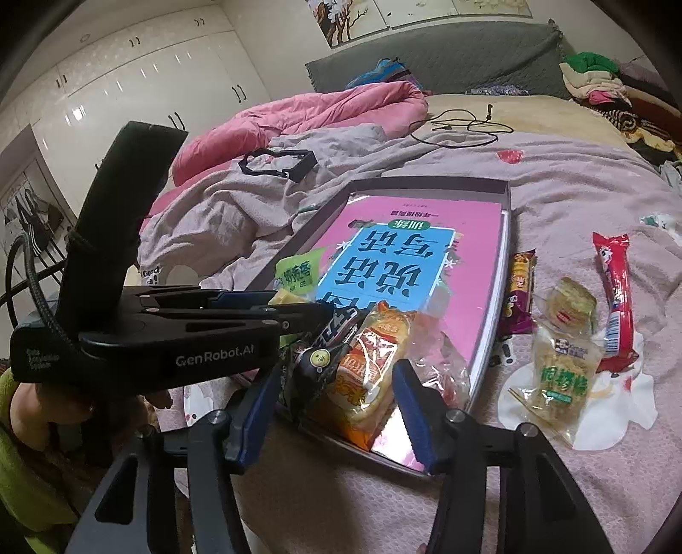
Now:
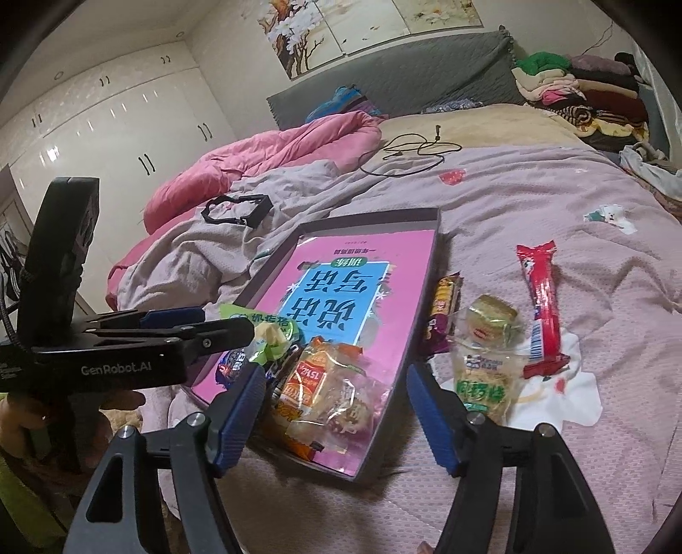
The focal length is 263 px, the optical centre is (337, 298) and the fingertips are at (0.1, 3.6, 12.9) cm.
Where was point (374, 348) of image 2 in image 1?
[446, 320]
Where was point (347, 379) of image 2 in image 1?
[422, 354]
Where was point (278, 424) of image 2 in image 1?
[335, 404]
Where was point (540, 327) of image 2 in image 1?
[618, 320]
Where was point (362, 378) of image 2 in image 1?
[439, 353]
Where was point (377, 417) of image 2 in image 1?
[464, 397]
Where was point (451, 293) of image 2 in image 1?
[528, 270]
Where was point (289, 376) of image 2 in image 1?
[350, 345]
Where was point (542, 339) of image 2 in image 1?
[619, 332]
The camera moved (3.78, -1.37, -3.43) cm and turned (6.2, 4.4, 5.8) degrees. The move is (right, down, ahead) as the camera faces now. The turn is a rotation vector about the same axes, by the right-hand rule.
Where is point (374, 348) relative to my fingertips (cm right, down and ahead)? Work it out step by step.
Same point in image 1: (446, 320)
Lens distortion: too large to triangulate
Estimated depth: about 22.2 cm
Right of the camera: about 3.2 cm
Down from the camera: about 4.4 cm
Offset = (right, down, depth) - fingertips = (3.2, 4.4, 22.2) - (0.1, 3.6, 12.9) = (3.1, 0.8, 9.3) cm
If I closed now, would that point be between the fingertips? no
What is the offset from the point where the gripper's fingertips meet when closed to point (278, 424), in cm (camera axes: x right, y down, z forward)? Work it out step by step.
Same point in image 1: (335, 404)
Lens distortion: too large to triangulate
Estimated depth: about 17.3 cm
Right of the camera: about -4.3 cm
Down from the camera: about 9.2 cm
Offset = (right, down, depth) - fingertips = (-4.3, 9.2, 17.3) - (0.1, 3.6, 12.9) = (-4.4, 5.6, 4.4) cm
If I closed now, would that point be between the fingertips? no
